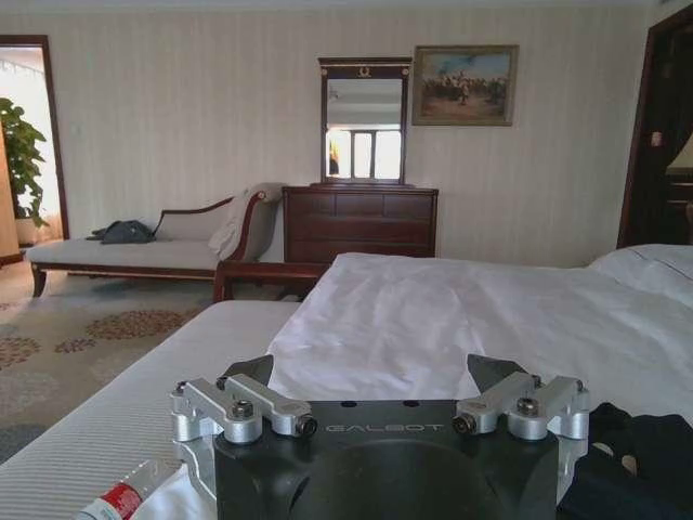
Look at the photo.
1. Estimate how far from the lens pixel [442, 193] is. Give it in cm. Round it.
The depth is 353 cm.
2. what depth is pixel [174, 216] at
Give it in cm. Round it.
Pixel [174, 216] sits about 364 cm away.
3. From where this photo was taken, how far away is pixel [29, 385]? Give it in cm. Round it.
I'd estimate 191 cm.
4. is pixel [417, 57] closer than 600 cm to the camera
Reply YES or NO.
YES
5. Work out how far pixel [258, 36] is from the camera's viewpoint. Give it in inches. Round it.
Around 134 in.
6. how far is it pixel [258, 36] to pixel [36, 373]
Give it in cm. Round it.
They're about 285 cm apart.
